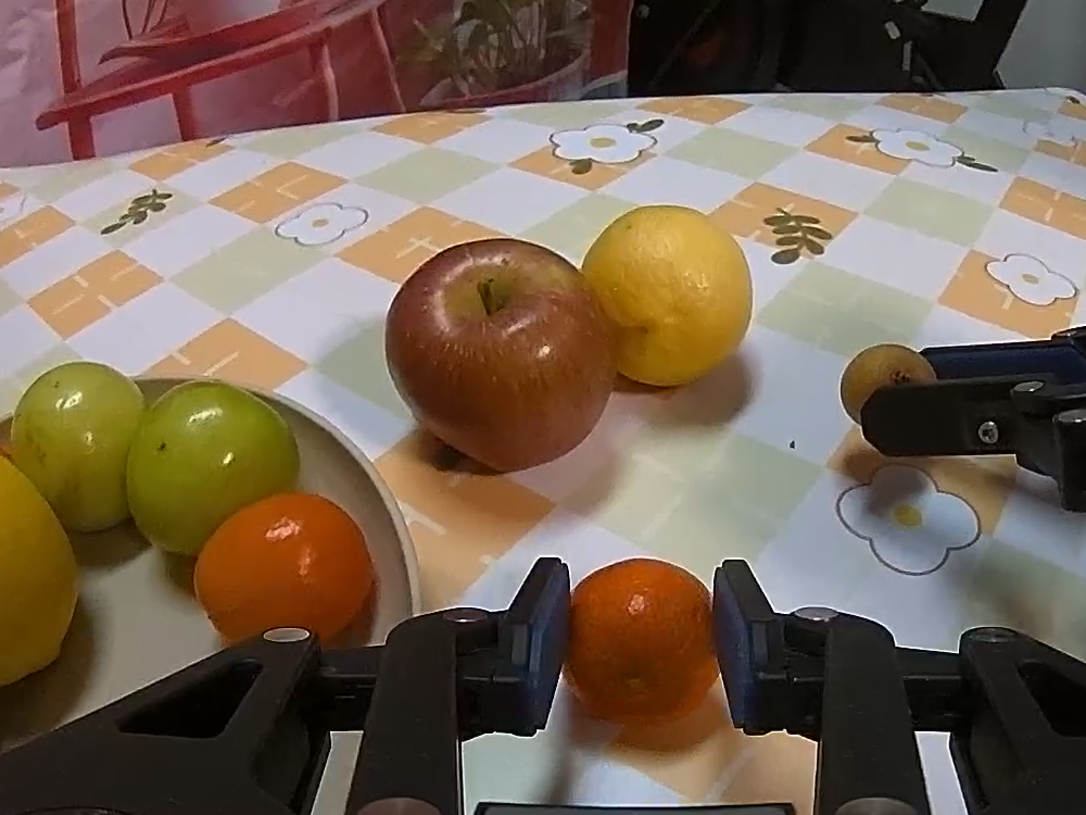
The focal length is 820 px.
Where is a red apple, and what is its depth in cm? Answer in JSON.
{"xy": [499, 333], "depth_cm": 20.4}
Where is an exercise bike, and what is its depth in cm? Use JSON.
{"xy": [721, 19], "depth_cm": 129.2}
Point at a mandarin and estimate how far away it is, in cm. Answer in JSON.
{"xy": [643, 661], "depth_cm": 14.5}
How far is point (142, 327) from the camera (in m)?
0.286
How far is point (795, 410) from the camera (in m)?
0.260
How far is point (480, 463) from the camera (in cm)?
23.8
